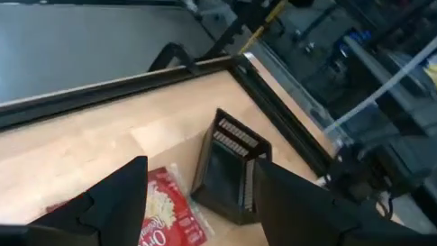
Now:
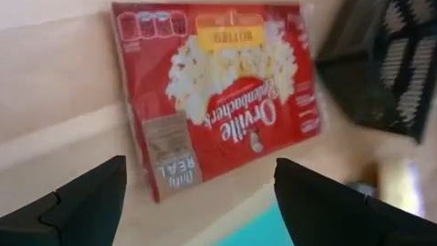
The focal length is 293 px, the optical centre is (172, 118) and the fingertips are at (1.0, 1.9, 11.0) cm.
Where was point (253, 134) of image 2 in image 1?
out of view
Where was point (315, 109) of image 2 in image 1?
[197, 225]
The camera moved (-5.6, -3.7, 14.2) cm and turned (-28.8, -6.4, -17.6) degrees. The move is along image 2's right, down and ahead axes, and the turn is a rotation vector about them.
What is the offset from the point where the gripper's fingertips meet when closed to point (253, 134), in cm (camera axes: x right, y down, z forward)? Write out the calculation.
Same point in image 1: out of view, so can't triangulate
Depth by eye ≈ 19.2 cm
Right of the camera = (x - centre x) × depth / focal length = (253 - 172) × 19.2 / 293 = 5.3 cm
Down from the camera = (y - centre y) × depth / focal length = (134 - 118) × 19.2 / 293 = 1.0 cm
From the fingertips = (right, down, depth) - fingertips = (5.3, 1.0, 19.2) - (1.0, 1.9, 11.0) = (4.3, -0.9, 8.2) cm
Would closing now pinch that exact spot? no
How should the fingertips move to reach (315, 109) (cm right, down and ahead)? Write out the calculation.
Same point in image 1: (197, 225)
Lens distortion: small
Without the rotation = (197, 225) rotated by (28.8, 6.4, 17.6) degrees = (218, 83)
Shift in x = 218 - 315 = -97 px
Pixels from centre = 218 - 172 = 46 px
Depth = (focal length × move right - pixels from centre × move ahead) / shift = (293 × (-5.6) - 46 × 14.2) / (-97) = (-1640.8 - 653.2) / (-97) = -2294 / (-97) = 23.6 cm
Right of the camera ≈ 11.7 cm
Down from the camera ≈ -0.7 cm
From the fingertips = (right, down, depth) - fingertips = (11.7, -0.7, 23.6) - (1.0, 1.9, 11.0) = (10.7, -2.6, 12.6) cm
Would closing now pinch that exact spot? no
